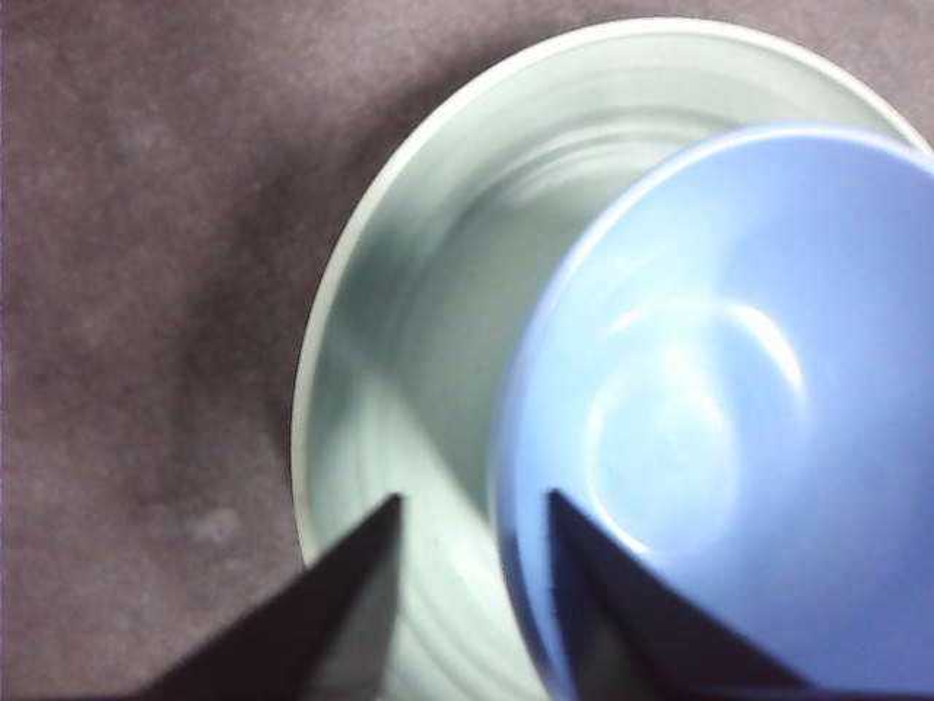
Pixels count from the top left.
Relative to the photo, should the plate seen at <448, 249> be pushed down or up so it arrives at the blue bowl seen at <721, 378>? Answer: down
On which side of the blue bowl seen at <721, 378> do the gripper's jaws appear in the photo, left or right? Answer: left
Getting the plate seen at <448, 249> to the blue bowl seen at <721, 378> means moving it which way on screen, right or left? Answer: right
